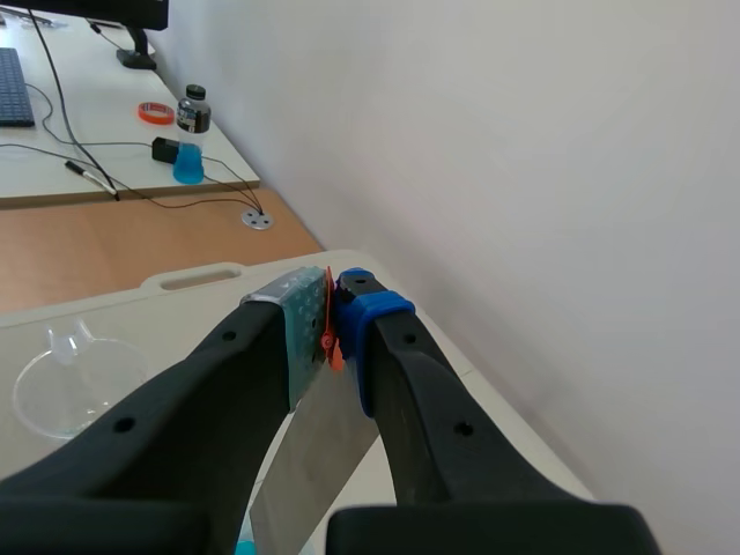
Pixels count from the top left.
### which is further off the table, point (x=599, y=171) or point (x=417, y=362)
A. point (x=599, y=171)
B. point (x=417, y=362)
B.

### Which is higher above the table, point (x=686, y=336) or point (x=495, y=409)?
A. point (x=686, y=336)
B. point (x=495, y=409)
A.

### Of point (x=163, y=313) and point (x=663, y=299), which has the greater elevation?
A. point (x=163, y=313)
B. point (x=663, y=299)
B.

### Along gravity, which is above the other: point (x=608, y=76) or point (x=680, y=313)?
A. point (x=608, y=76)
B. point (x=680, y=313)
A.

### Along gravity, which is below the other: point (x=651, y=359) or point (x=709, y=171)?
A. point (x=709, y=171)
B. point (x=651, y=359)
B.

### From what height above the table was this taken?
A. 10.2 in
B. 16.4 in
B.

